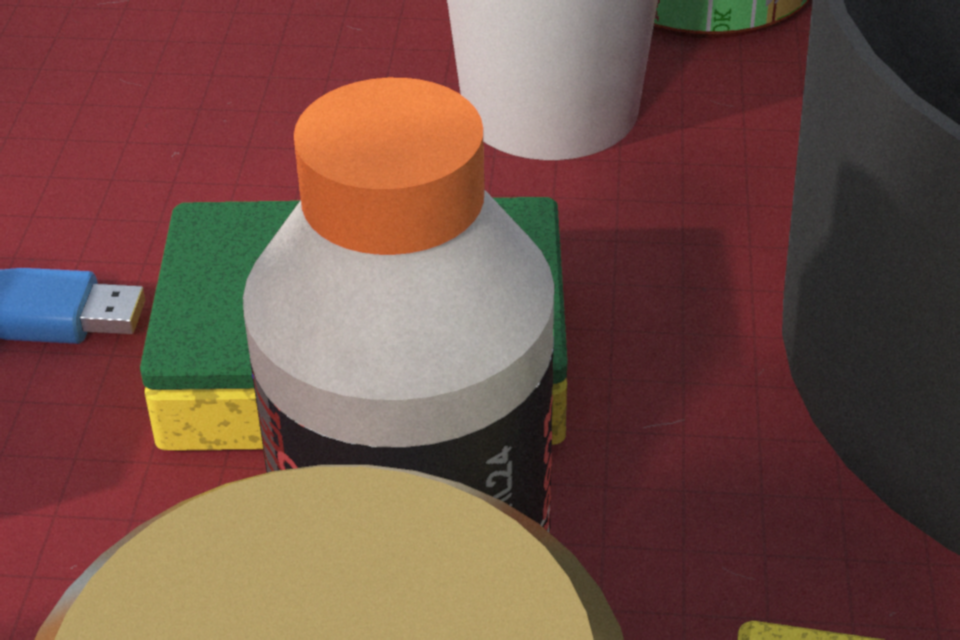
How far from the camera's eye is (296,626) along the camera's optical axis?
18.3 centimetres

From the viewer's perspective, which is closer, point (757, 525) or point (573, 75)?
point (757, 525)

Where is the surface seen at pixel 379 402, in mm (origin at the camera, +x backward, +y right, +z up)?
(-274, -16, -13)

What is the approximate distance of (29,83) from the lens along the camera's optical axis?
47.7cm

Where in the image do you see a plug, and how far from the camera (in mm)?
(64, 305), 391 mm

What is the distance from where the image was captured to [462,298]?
0.898 ft

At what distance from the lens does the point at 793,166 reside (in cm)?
44.3

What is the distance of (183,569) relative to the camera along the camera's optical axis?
18.9cm

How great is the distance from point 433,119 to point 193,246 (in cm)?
12.5

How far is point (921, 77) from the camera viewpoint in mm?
422

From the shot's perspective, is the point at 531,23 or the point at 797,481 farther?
the point at 531,23

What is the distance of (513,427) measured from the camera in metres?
0.29

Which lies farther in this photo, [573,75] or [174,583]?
[573,75]

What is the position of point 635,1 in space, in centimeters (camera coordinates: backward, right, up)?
(-41.9, 3.8, 7.8)

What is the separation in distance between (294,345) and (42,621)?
9.9cm

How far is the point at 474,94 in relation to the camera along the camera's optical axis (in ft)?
1.46

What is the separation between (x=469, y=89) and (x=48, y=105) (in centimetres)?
11.8

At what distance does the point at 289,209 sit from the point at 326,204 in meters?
0.13
